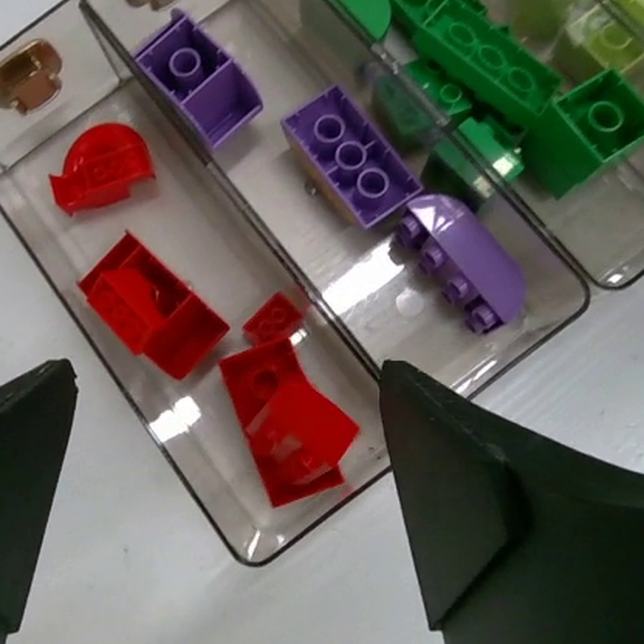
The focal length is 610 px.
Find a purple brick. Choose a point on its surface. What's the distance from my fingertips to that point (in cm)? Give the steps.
Where the fingertips would meet: pixel (222, 373), depth ≈ 14.9 cm
Purple brick: pixel (342, 150), depth ≈ 26.9 cm
Ahead = object depth − fingertip depth = 26.9 − 14.9 = 12.0 cm
Right of the fingertips ≈ 4.9 cm
Down from the fingertips ≈ -8.6 cm
Total distance = √(ahead² + right² + down²) = √(12.0² + 4.9² + (-8.6)²) = 15.6 cm
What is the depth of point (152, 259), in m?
0.246
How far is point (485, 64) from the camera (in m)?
0.260
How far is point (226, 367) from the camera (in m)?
0.249
